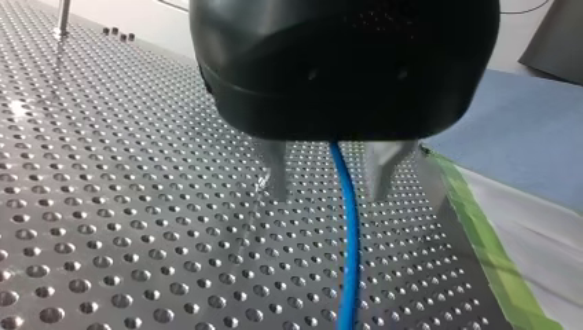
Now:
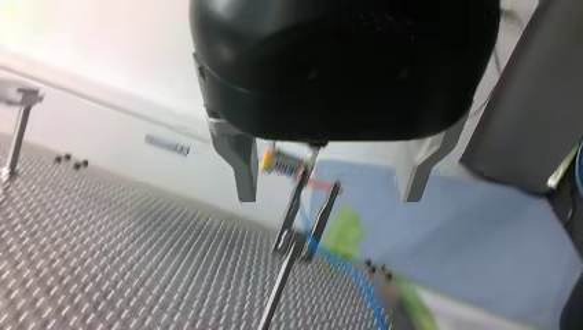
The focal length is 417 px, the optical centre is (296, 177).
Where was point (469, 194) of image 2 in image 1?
[526, 89]
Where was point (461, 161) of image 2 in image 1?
[520, 61]
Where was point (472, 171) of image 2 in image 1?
[530, 69]
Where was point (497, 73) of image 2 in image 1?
out of view
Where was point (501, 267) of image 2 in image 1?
[550, 159]
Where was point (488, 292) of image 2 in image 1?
[533, 182]
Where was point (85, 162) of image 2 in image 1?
[132, 35]
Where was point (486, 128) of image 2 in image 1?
[553, 20]
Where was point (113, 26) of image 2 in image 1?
out of view
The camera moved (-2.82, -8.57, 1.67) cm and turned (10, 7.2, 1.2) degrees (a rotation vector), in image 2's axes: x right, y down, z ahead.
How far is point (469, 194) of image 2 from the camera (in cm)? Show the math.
In image 1: (526, 89)
Lens distortion: small
Corrected for the turn = (526, 89) rotated by (-10, -7.2, -1.2) degrees = (457, 162)
Disparity in y = 162 − 194 = -32 px
Pixels from centre = 162 − 177 = -15 px
Depth = (focal length × move down − pixels from centre × move ahead) / disparity = (417 × (-8.57) − (-15) × 1.67) / (-32) = (-3573.69 − (-25.05)) / (-32) = -3548.64 / (-32) = 110.9 cm
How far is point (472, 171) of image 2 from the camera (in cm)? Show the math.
In image 1: (530, 69)
Lens distortion: small
Corrected for the turn = (530, 69) rotated by (-10, -7.2, -1.2) degrees = (458, 144)
Disparity in y = 144 − 171 = -27 px
Pixels from centre = 144 − 177 = -33 px
Depth = (focal length × move down − pixels from centre × move ahead) / disparity = (417 × (-8.57) − (-33) × 1.67) / (-27) = (-3573.69 − (-55.11)) / (-27) = -3518.58 / (-27) = 130.3 cm
